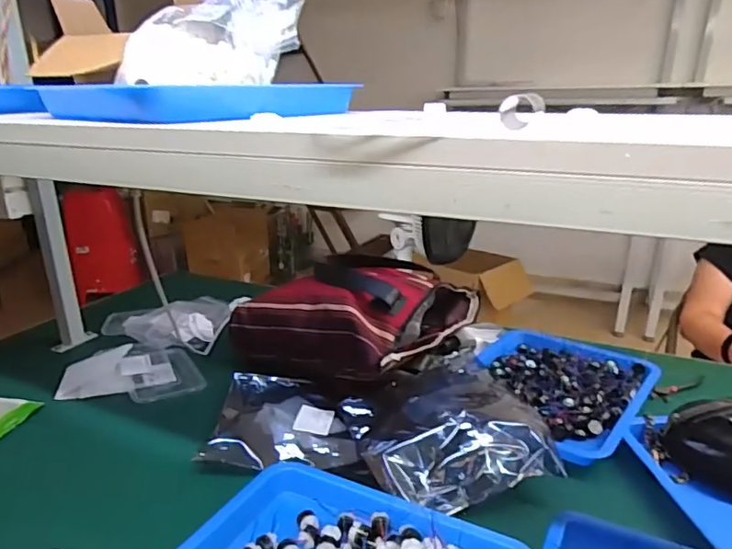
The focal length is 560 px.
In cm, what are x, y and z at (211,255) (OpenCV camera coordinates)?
(-73.5, -8.7, 265.2)

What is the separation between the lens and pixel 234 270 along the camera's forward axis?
2.672m

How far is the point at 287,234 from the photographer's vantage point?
2.875 m

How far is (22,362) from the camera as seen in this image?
0.879 metres

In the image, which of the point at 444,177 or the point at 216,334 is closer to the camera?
the point at 444,177

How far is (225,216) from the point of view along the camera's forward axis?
2.689 metres

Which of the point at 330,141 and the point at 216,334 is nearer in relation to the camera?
the point at 330,141

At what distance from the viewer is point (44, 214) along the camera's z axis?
0.903 metres

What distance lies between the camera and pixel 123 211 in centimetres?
245.4

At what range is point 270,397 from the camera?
845mm

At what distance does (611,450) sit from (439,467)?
230 mm

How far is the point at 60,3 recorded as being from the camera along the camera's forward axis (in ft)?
2.350

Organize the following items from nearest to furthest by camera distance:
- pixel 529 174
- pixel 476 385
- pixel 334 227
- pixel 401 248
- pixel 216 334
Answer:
pixel 529 174
pixel 476 385
pixel 216 334
pixel 401 248
pixel 334 227

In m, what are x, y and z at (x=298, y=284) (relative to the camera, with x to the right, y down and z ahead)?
(-0.110, 0.018, 0.900)

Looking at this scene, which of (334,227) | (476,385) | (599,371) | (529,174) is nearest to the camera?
(529,174)

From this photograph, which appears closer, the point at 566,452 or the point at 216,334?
the point at 566,452

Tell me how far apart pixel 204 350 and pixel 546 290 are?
2.130 metres

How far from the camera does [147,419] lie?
0.821m

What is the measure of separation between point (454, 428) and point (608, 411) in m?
0.238

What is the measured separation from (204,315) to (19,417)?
1.232ft

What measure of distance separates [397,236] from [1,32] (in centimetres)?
79.4

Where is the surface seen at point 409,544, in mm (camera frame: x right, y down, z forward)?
(43, 266, 531)

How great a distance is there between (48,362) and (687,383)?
3.408 feet
